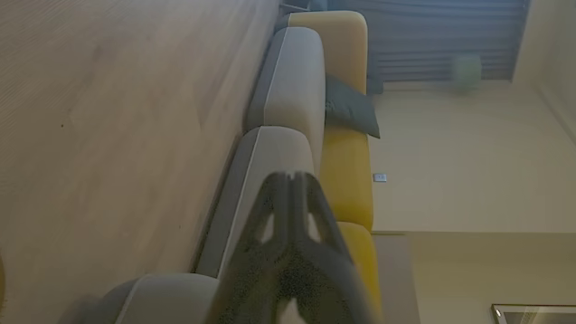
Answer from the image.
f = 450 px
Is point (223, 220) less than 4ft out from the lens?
nope

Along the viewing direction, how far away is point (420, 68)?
13.8ft

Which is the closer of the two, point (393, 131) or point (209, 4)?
point (209, 4)

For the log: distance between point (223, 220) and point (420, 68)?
10.7ft

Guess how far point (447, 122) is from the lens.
12.5ft

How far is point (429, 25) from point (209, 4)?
9.6ft

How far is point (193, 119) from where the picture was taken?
4.8ft

